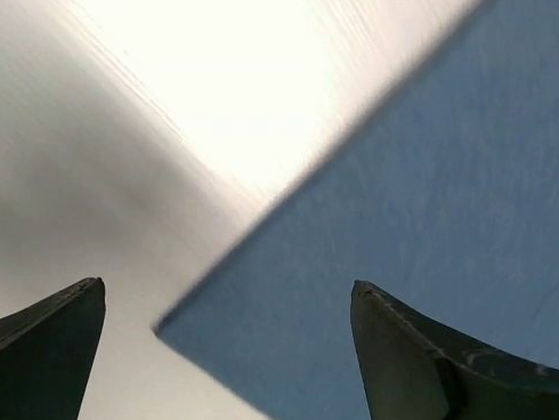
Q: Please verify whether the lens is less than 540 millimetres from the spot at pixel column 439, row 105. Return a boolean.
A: true
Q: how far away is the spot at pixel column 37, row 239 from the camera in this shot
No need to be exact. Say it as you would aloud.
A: two hundred thirty-three millimetres
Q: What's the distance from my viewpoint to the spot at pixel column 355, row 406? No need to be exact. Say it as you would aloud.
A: three hundred forty-one millimetres
